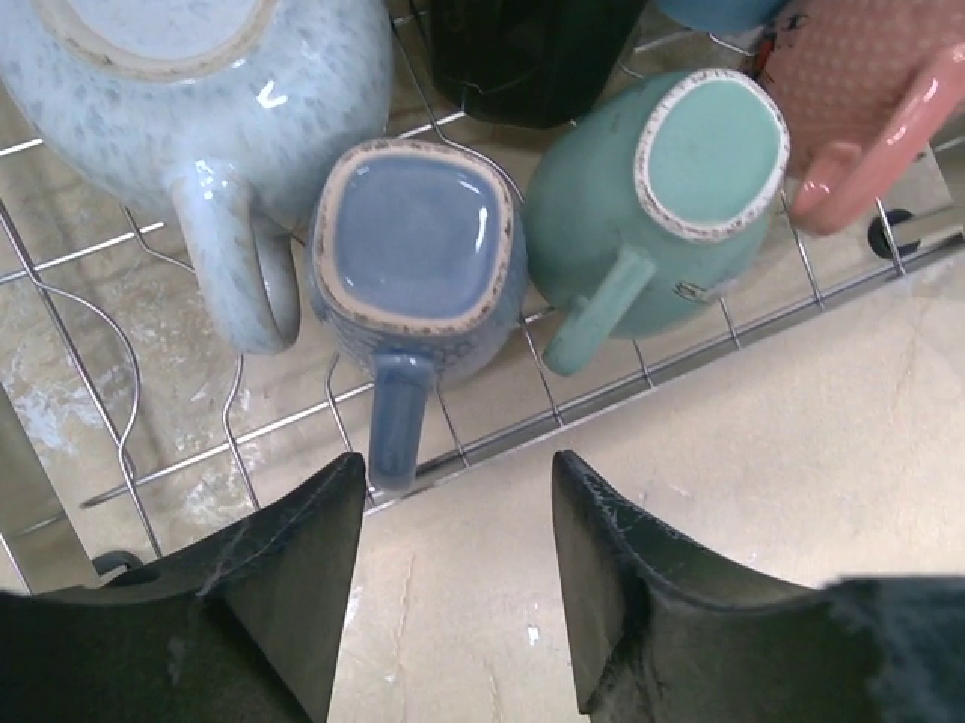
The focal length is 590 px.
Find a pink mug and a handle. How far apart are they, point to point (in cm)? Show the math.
Pink mug: pixel (863, 76), depth: about 16.9 cm
Handle: pixel (243, 262), depth: about 14.5 cm
Difference in the image plane: about 18.0 cm
Depth difference = 16.9 - 14.5 = 2.4 cm
Distance = sqrt(difference in the image plane^2 + depth difference^2) = sqrt(18.0^2 + 2.4^2) = 18.2 cm
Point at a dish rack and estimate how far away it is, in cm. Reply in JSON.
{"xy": [468, 452], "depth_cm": 25.9}
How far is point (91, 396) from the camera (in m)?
0.242
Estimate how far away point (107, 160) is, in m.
0.135
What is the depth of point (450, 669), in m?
0.257
